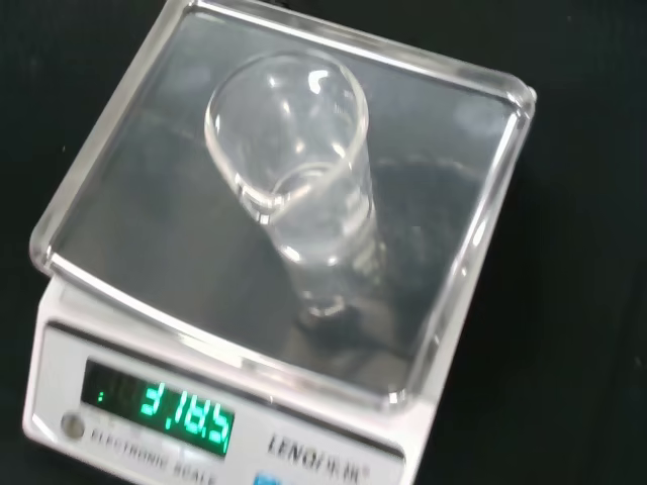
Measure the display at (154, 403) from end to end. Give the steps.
Real span ≈ 7.6 cm
Edges: (85, 377), (231, 434)
Span in pixels = √((231 − 85)² + (434 − 377)²) = 157 px
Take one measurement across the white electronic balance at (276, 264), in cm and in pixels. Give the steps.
Real span ≈ 19.0 cm
Edges: (56, 193), (462, 325)
Span in pixels = √((462 − 56)² + (325 − 193)²) = 427 px
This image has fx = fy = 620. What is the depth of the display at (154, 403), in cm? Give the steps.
Depth = focal length × real span / span in pixels = 620 × 7.6 / 157 = 30.0 cm
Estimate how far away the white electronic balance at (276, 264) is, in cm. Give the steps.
Depth = focal length × real span / span in pixels = 620 × 19.0 / 427 = 27.6 cm
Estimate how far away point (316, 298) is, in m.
0.26
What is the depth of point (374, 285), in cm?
26.2
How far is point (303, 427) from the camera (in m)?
0.27
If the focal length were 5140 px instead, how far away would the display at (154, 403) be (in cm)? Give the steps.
Depth = focal length × real span / span in pixels = 5140 × 7.6 / 157 = 248.8 cm
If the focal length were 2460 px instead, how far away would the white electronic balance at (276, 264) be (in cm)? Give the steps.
Depth = focal length × real span / span in pixels = 2460 × 19.0 / 427 = 109.5 cm
